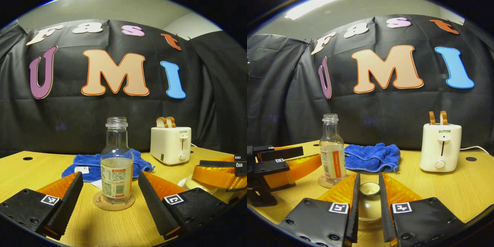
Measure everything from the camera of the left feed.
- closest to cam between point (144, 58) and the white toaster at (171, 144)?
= white toaster at (171, 144)
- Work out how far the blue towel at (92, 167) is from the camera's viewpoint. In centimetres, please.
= 33.4
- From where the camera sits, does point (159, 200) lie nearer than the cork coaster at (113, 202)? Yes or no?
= Yes
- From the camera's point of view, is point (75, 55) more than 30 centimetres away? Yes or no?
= Yes
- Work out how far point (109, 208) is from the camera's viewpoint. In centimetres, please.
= 15.0
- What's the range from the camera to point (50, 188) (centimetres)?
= 7.8
